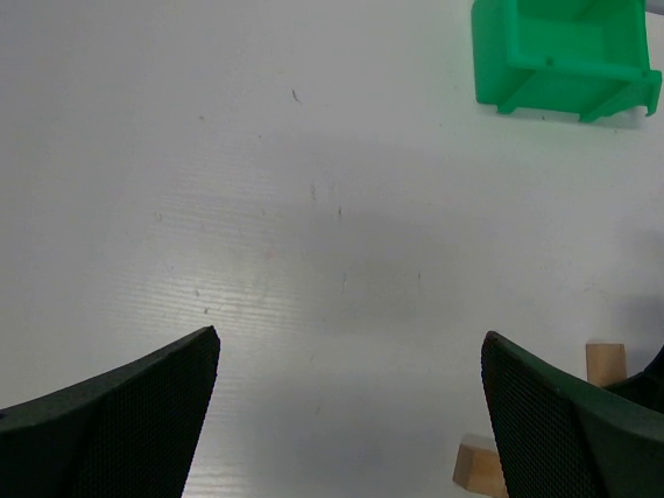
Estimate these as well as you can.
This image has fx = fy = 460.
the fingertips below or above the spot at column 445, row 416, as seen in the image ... above
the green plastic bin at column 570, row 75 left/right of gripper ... right
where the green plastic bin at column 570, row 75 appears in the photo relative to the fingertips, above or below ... above
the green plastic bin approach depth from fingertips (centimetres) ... 29.1
